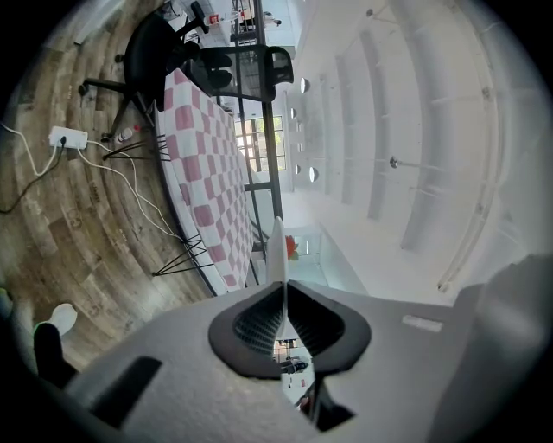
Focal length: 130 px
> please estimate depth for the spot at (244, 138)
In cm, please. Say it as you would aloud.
One hundred one centimetres.
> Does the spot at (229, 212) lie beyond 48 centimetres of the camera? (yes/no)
Yes.
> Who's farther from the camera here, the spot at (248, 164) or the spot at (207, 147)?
The spot at (248, 164).
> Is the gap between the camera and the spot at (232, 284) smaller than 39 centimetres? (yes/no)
No.
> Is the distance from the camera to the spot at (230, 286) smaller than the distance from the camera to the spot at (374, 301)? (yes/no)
No.
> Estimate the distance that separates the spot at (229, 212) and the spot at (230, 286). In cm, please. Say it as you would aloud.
Forty-two centimetres.
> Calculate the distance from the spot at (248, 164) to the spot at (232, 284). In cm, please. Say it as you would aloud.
Ninety-seven centimetres.
